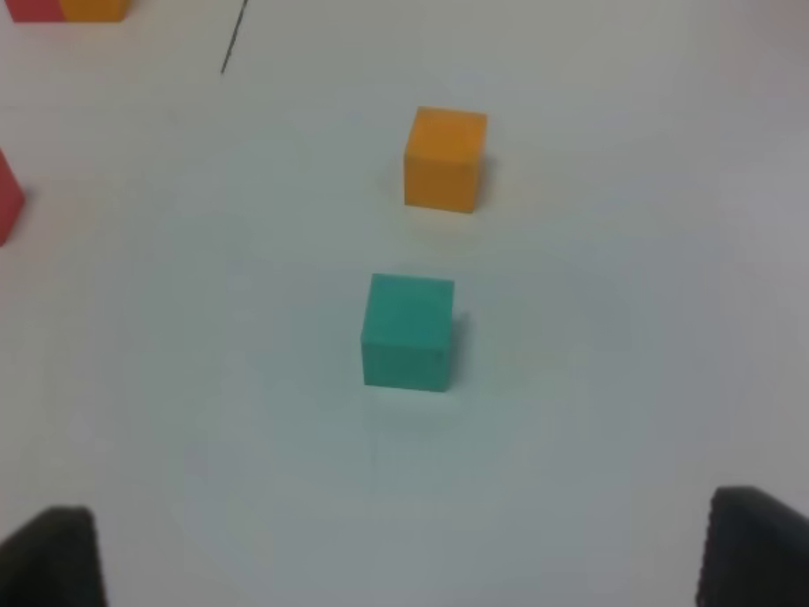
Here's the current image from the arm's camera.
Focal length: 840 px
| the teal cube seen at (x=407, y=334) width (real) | 42 millimeters |
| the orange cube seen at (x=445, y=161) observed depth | 455 millimeters |
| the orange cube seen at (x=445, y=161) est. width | 42 millimeters |
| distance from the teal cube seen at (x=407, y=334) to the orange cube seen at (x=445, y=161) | 119 millimeters |
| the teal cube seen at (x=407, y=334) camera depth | 387 millimeters |
